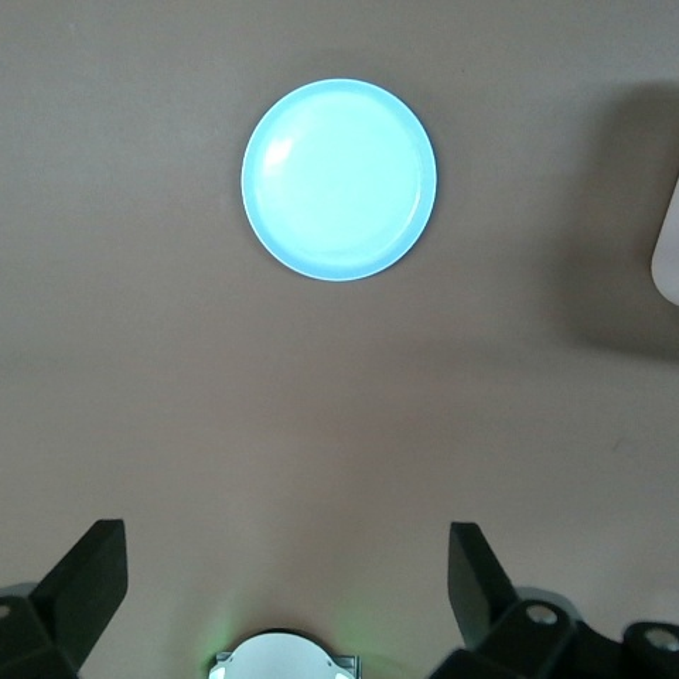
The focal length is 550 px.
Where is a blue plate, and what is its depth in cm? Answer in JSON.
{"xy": [340, 166], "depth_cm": 53.0}
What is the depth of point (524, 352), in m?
0.576
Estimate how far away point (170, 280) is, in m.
0.578
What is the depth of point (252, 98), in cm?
52.3
